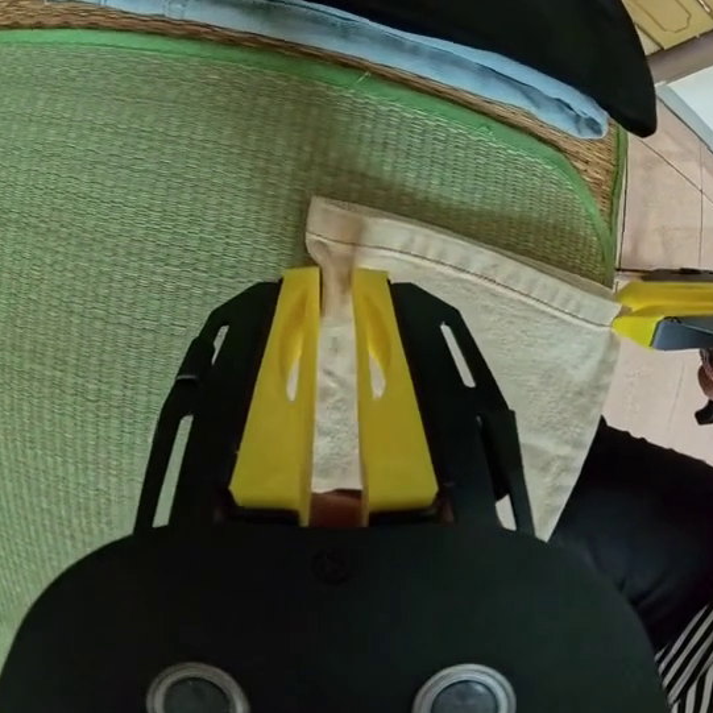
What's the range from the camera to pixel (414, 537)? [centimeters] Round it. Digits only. 6
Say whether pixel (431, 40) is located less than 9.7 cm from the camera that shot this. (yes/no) no
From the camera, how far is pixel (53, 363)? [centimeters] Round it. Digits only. 20
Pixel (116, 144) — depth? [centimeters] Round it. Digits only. 18
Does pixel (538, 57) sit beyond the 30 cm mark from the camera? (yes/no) no
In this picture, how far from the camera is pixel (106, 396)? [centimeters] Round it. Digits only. 22
